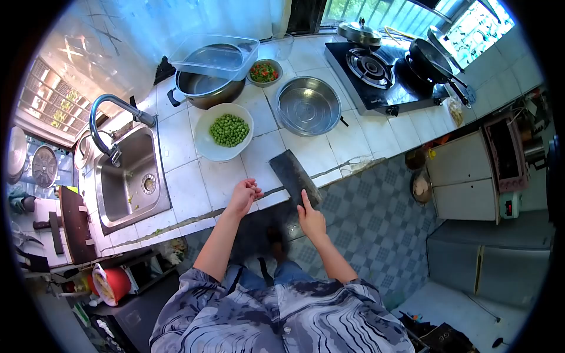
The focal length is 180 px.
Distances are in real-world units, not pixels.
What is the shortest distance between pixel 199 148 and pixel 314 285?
19.84 inches

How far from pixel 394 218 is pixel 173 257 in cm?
185.0

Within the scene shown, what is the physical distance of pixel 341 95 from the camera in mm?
642

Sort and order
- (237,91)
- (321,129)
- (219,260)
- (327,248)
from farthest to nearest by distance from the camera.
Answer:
(321,129) → (237,91) → (327,248) → (219,260)

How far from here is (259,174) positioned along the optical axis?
23.35 inches

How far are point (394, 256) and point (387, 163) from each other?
2.837ft

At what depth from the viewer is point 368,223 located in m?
1.360

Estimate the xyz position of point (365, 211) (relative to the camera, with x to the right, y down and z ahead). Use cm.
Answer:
(64.7, 23.7, 135.7)

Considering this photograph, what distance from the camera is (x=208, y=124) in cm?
53.9

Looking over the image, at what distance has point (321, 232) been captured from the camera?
50.7 cm

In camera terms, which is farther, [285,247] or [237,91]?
[285,247]

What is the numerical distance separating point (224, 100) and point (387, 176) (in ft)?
4.790

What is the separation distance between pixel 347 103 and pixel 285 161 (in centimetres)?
34.4

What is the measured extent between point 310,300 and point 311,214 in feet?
0.882

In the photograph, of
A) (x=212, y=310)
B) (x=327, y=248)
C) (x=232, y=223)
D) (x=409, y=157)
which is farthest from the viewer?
(x=409, y=157)

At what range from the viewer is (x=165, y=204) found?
551 millimetres

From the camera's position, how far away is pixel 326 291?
1.103 ft

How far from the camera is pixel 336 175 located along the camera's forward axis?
0.607 metres

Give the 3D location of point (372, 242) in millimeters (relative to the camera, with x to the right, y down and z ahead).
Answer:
(734, 511, 1350)

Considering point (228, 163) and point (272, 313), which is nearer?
point (272, 313)

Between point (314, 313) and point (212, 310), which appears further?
point (314, 313)

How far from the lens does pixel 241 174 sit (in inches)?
23.39

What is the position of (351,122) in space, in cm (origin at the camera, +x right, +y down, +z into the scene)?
(24.9, -22.3, 62.6)
